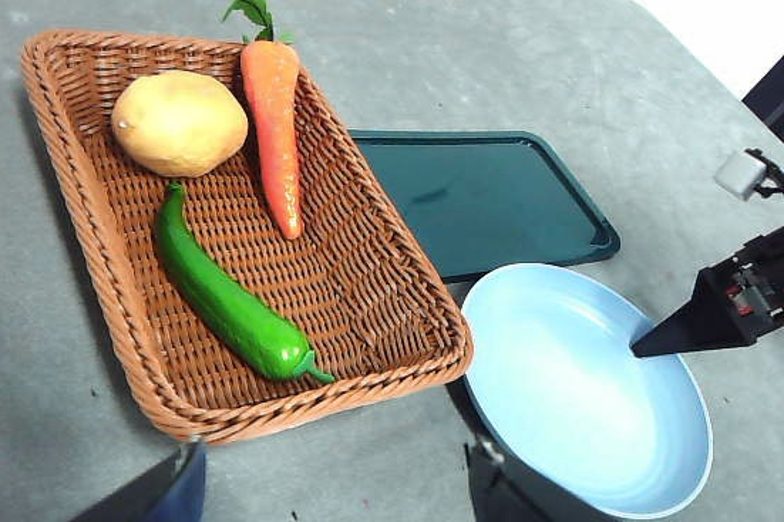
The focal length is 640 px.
Sighting down the gripper, is the carrot at (271, 124) within 1.5 inches of that line? Answer in JSON. -> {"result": false}
What horizontal-and-vertical displacement aligns the gripper with the wicker basket at (88, 243)? Answer in inches. Answer in JSON. Count right and down as positive. -> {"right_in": -4.8, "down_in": 0.0}
Determine which is closer to the fingertips between the potato at (181, 124) and the plate at (584, 394). Answer in JSON. -> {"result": "potato"}
Give the along-axis distance from the fingertip plane to the wicker basket at (88, 243). Answer in inches. Answer in JSON. -> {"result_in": 7.9}
Does the pepper at (224, 292) lie closer than 6 inches to the tips of the claw? Answer in JSON. -> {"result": false}
